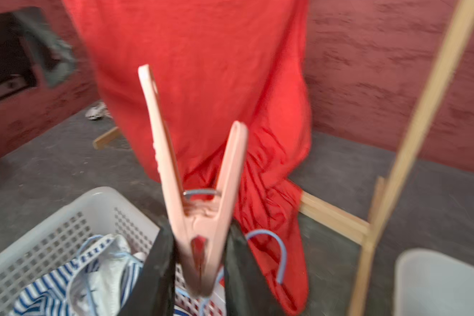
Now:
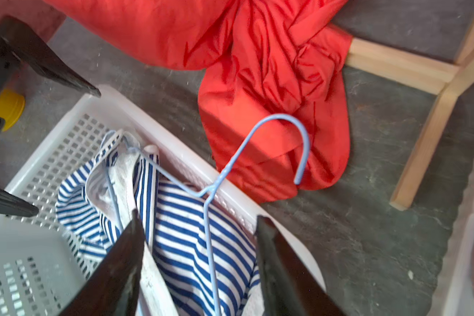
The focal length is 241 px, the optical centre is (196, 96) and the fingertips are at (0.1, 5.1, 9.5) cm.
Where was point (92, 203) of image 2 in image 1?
[72, 309]
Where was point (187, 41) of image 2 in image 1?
[188, 165]
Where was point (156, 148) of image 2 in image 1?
[145, 257]
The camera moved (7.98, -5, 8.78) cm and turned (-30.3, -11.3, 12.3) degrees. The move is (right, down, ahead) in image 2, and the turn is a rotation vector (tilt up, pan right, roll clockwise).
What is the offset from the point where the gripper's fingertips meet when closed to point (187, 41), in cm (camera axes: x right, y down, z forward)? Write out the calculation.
In image 1: (188, 165)
Lens distortion: small
Without the rotation = (188, 165) rotated by (30.3, 11.3, -12.3) degrees = (238, 30)
Shift in x = 238 - 187 = 51 px
Pixels from centre = 238 - 196 = 42 px
Depth = (focal length × move right - pixels from centre × move ahead) / shift = (241 × 7.98 - 42 × 8.78) / 51 = (1923.18 - 368.76) / 51 = 1554.42 / 51 = 30.5 cm
Right of the camera ≈ -1.2 cm
Down from the camera ≈ -6.5 cm
From the fingertips = (right, down, depth) - fingertips = (-1.2, -6.5, 30.5) - (0.1, 5.1, 9.5) = (-1.3, -11.6, 21.0) cm
Between the fingers? no
